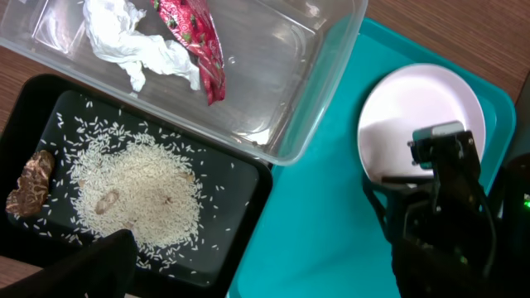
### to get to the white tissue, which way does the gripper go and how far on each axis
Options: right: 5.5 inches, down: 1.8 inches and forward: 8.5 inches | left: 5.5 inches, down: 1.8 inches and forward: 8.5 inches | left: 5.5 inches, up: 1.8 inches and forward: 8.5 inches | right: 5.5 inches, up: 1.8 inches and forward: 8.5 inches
left: 5.5 inches, up: 1.8 inches and forward: 8.5 inches

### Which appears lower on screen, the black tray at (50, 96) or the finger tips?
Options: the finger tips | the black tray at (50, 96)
the finger tips

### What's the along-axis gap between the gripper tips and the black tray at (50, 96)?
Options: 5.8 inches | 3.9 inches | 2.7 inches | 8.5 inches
8.5 inches

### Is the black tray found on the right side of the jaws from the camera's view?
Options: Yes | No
No

